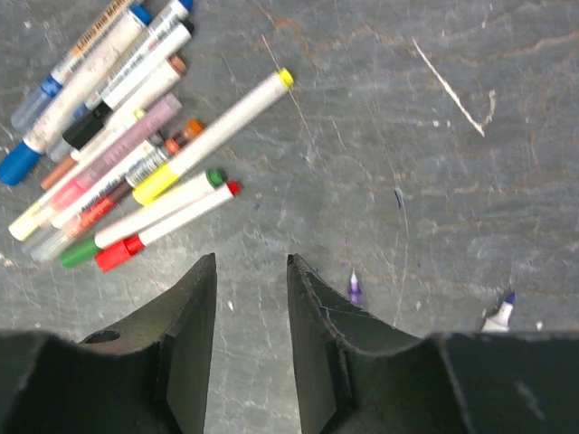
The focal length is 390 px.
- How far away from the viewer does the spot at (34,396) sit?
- 3.0 cm
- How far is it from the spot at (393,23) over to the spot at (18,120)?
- 24.3 cm
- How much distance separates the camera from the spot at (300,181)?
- 24.6 cm
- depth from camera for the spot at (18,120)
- 23.9 cm
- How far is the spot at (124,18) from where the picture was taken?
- 22.7 cm
